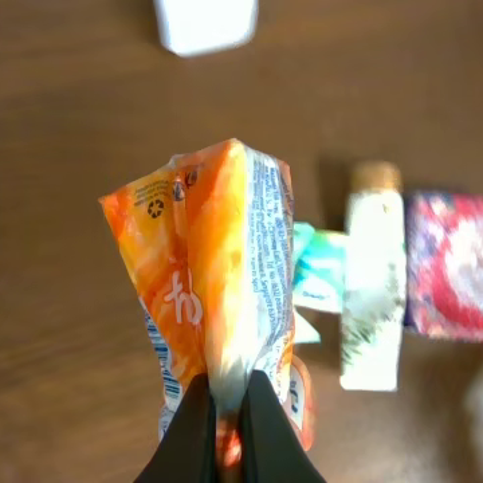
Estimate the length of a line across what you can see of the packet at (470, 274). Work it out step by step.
True size ≈ 13.3 cm
Opposite edges: (470, 196), (470, 340)
Apparent size = 340 - 196 = 144 px
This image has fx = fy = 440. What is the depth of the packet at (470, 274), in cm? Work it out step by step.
Depth = focal length * true size / apparent size = 440 * 13.3 / 144 = 40.6 cm
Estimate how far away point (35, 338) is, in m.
0.39
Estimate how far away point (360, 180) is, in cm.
42.0
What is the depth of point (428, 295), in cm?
38.9
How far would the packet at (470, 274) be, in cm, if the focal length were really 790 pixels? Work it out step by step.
Depth = focal length * true size / apparent size = 790 * 13.3 / 144 = 73.0 cm
